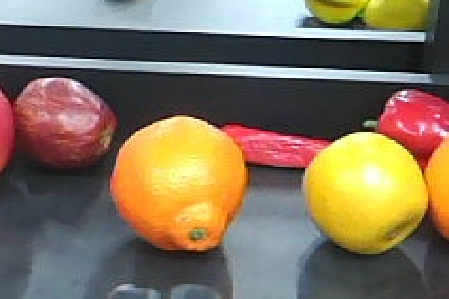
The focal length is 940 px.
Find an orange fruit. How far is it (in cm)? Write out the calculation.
Position in the image: (180, 176)
Edge pixels: (147, 241), (207, 123)
Span in the image = √((207 − 147)² + (241 − 123)²) = 132 px
Real span ≈ 8.9 cm
Distance = focal length × real span / span in the image = 940 × 8.9 / 132 = 63.4 cm
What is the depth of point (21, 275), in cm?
61.9
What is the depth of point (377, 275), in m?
0.629
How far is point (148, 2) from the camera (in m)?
1.178
